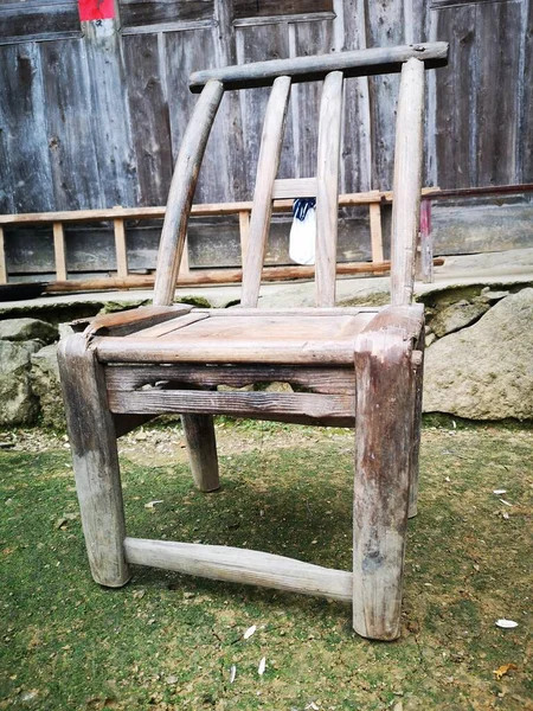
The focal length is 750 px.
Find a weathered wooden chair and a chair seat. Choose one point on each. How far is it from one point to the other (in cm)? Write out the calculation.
Weathered wooden chair: at (268, 351), depth ~ 88.2 cm
Chair seat: at (242, 338), depth ~ 92.9 cm
Offset in the image plane ~ 3.6 cm
Depth offset = 92.9 - 88.2 = 4.7 cm
Distance = sqrt(offset in the image plane**2 + depth offset**2) = sqrt(3.6**2 + 4.7**2) = 5.9 cm
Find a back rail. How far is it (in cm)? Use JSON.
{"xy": [325, 65], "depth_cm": 121.1}
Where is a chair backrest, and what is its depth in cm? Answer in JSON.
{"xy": [325, 161], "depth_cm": 116.7}
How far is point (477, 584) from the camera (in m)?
1.028
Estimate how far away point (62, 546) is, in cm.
116.6
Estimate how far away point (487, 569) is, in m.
1.061
